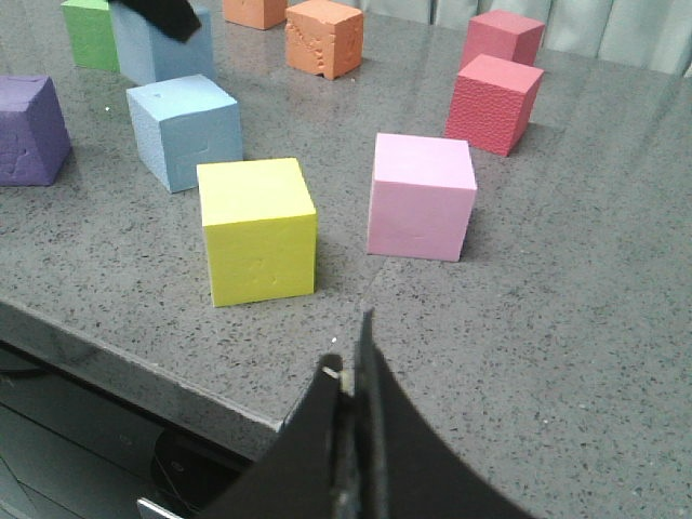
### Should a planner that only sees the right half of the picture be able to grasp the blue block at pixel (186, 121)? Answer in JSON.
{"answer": "no"}

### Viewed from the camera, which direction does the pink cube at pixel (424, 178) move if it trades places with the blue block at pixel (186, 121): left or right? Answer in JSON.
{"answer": "left"}

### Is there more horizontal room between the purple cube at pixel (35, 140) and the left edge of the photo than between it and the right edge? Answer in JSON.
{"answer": "no"}

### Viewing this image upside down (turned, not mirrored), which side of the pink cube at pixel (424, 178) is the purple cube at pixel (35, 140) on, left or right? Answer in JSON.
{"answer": "right"}

